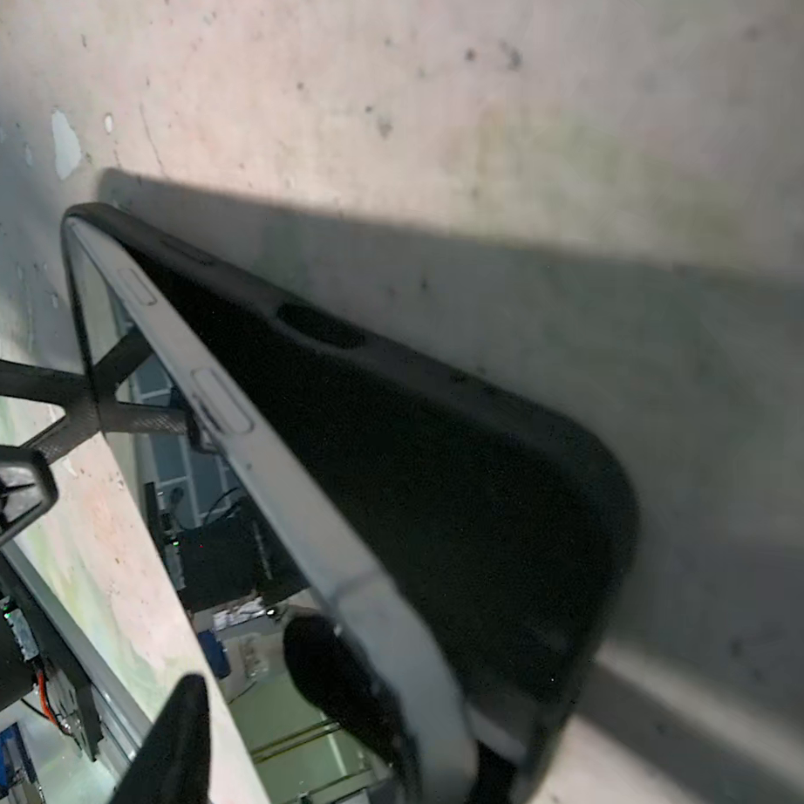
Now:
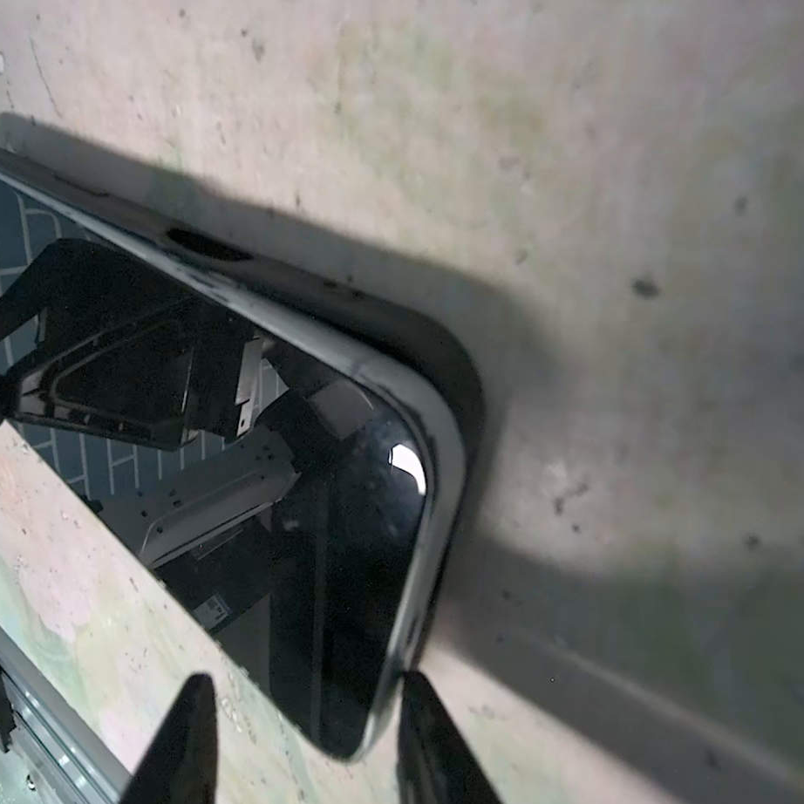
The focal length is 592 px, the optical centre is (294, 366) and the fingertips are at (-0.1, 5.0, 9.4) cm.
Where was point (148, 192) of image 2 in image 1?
[257, 259]
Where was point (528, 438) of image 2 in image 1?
[697, 567]
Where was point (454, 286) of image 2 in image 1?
[612, 394]
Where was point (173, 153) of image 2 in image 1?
[284, 224]
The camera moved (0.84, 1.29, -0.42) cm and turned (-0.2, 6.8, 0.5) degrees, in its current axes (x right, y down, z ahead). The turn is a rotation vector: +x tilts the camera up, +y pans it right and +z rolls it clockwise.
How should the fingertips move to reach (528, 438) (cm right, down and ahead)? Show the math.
Match in image 1: (697, 567)
Lens distortion: small
With the camera's turn undone = (697, 567) rotated by (0.2, -6.8, -0.5) degrees = (603, 548)
Disparity in y = 548 - 438 = 110 px
Pixels from centre = 548 - 366 = 182 px
Depth = (focal length * move down - pixels from centre * move ahead) / disparity = (592 * 1.29 - 182 * (-0.42)) / 110 = (763.68 - (-76.44)) / 110 = 840.12 / 110 = 7.6 cm
Right of the camera = (x - centre x) * depth / focal length = (528 - 294) * 7.6 / 592 = 3.0 cm
Down from the camera = (y - centre y) * depth / focal length = (438 - 366) * 7.6 / 592 = 0.9 cm
From the fingertips = (right, down, depth) - fingertips = (3.0, 0.9, 7.6) - (-0.1, 5.0, 9.4) = (3.1, -4.1, -1.8) cm
Between the fingers? no
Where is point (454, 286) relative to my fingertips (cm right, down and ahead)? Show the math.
Match in image 1: (612, 394)
Lens distortion: small
With the camera's turn undone = (612, 394) rotated by (0.2, -6.8, -0.5) degrees = (527, 388)
Disparity in y = 388 - 286 = 102 px
Pixels from centre = 388 - 366 = 22 px
Depth = (focal length * move down - pixels from centre * move ahead) / disparity = (592 * 1.29 - 22 * (-0.42)) / 102 = (763.68 - (-9.24)) / 102 = 772.92 / 102 = 7.6 cm
Right of the camera = (x - centre x) * depth / focal length = (454 - 294) * 7.6 / 592 = 2.1 cm
Down from the camera = (y - centre y) * depth / focal length = (286 - 366) * 7.6 / 592 = -1.0 cm
From the fingertips = (right, down, depth) - fingertips = (2.1, -1.0, 7.6) - (-0.1, 5.0, 9.4) = (2.2, -6.0, -1.8) cm
Between the fingers? no
